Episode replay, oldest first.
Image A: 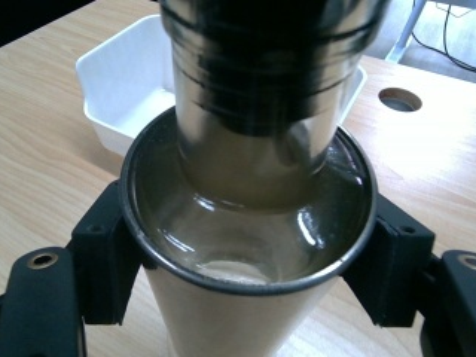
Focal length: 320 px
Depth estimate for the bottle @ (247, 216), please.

7.8 cm.

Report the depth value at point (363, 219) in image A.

7.6 cm.

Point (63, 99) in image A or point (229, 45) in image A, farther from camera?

Point (63, 99) in image A.

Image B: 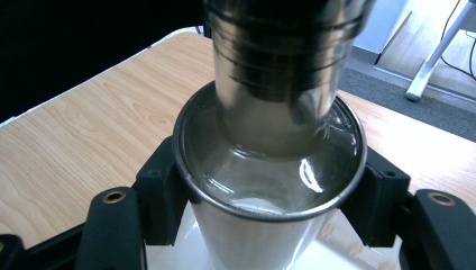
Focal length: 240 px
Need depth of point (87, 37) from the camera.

89.1 cm.

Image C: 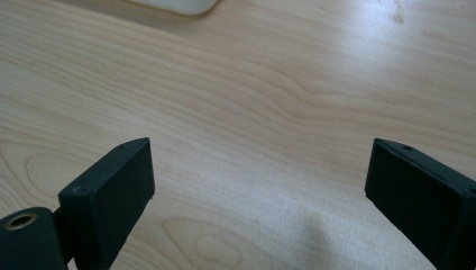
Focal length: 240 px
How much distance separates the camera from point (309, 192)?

13.6 cm.

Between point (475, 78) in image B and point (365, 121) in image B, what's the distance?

161.2 cm.

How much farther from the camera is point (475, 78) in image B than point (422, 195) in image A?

105.7 cm.

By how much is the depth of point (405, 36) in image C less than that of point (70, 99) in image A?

18.1 cm.

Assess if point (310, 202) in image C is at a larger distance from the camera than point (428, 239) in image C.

Yes.

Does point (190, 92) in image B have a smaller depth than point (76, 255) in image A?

No.

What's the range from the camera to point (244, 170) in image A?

6.9 cm.

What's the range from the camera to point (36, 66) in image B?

84.7 cm.

